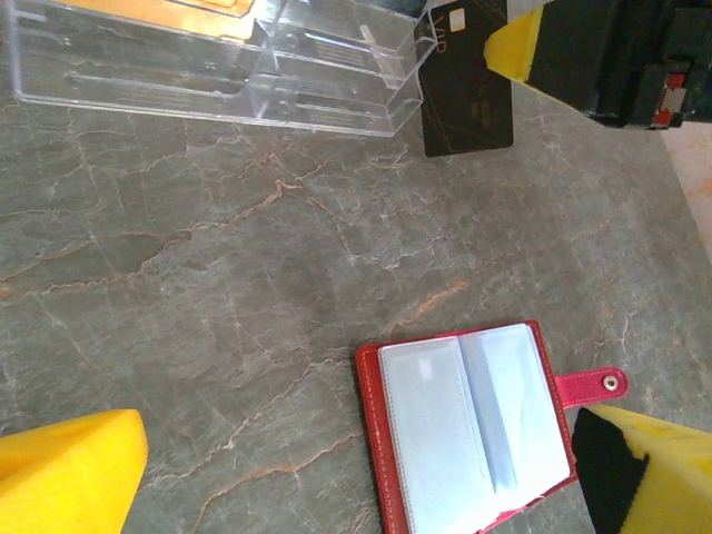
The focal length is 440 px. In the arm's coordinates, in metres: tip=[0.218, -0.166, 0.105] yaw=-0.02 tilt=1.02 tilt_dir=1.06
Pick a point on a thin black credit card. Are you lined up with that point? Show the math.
Thin black credit card: pixel (467, 85)
Where the gripper would land if lowered straight down: (206, 439)
Gap right in the image ≈ 0.108 m
Gap up in the image ≈ 0.190 m
Image right, in the arm's axes = (cos(yaw), sin(yaw)) = (cos(-0.02), sin(-0.02)) = (1.000, -0.020)
Image up, in the arm's axes = (-sin(yaw), cos(yaw)) = (0.020, 1.000)
Move = gap right × image right + gap up × image up = 0.108 × (1.000, -0.020) + 0.190 × (0.020, 1.000) = (0.112, 0.188) m
New position = tip + move = (0.218, -0.166) + (0.112, 0.188) = (0.330, 0.022) m
Distance to move = √(0.112² + 0.188²) = 0.219 m
Lined up (within 0.02 m)? 0.219 ≥ 0.02, so no
